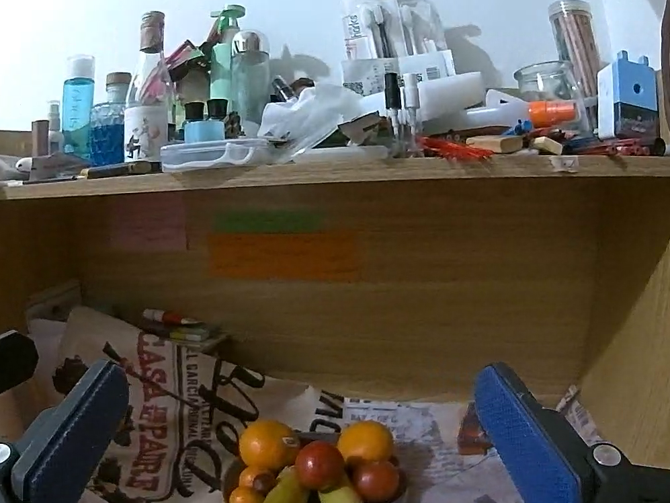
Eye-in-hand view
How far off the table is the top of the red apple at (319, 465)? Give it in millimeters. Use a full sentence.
The top of the red apple at (319, 465) is 77 millimetres above the table.
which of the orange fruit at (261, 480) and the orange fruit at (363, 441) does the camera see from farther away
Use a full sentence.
Measured from the camera, the farther of the orange fruit at (261, 480) and the orange fruit at (363, 441) is the orange fruit at (363, 441).
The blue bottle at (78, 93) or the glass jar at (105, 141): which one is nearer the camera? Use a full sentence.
Of the two, the blue bottle at (78, 93) and the glass jar at (105, 141), the one nearest the camera is the glass jar.
